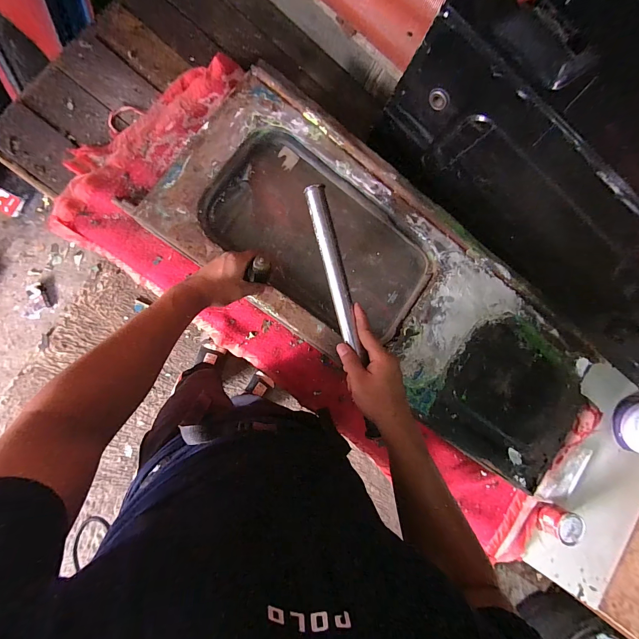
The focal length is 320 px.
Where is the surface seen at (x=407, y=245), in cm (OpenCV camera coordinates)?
(18.8, -15.6, 68.5)

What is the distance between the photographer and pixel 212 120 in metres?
0.606

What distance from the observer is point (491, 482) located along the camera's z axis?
0.753 meters

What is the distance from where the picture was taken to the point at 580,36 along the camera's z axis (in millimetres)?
376

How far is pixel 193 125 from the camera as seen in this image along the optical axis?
25.62 inches

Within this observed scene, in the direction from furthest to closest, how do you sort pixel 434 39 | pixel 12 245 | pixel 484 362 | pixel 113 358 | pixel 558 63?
pixel 12 245, pixel 484 362, pixel 434 39, pixel 558 63, pixel 113 358

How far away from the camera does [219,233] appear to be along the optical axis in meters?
0.608

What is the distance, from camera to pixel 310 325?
2.052 feet

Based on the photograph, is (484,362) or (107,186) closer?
(107,186)

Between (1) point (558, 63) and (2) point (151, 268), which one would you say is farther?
(2) point (151, 268)

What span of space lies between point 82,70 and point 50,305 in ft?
3.073

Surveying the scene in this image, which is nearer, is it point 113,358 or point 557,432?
point 113,358

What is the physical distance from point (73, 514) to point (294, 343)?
0.449 meters

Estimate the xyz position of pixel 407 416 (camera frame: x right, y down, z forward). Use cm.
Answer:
(10.6, 11.7, 38.4)

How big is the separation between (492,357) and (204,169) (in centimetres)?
70.1

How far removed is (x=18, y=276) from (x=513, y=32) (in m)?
1.632

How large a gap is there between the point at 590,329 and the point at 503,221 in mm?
311

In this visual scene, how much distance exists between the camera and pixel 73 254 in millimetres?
1266

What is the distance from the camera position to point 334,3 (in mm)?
599

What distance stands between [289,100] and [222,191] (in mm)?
220

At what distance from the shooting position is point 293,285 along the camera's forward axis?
0.641 metres

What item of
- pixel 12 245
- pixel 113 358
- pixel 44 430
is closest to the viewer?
pixel 44 430

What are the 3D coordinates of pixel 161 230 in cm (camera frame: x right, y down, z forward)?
(-28.6, -16.1, 58.5)
